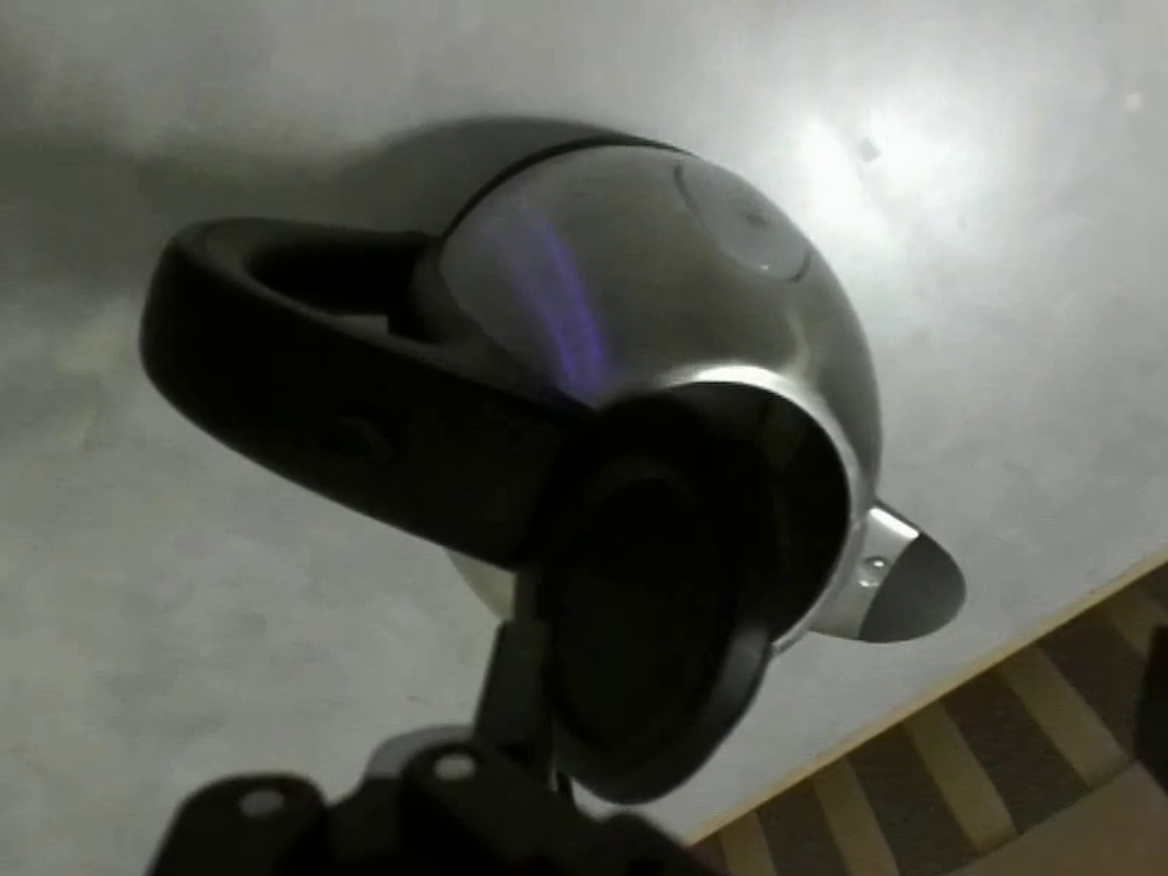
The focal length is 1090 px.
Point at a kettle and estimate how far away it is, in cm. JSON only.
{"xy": [395, 360], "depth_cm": 23.3}
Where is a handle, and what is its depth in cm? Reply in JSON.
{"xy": [389, 420], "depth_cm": 23.5}
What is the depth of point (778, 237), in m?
0.30
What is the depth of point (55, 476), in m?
0.46
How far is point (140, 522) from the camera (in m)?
0.47
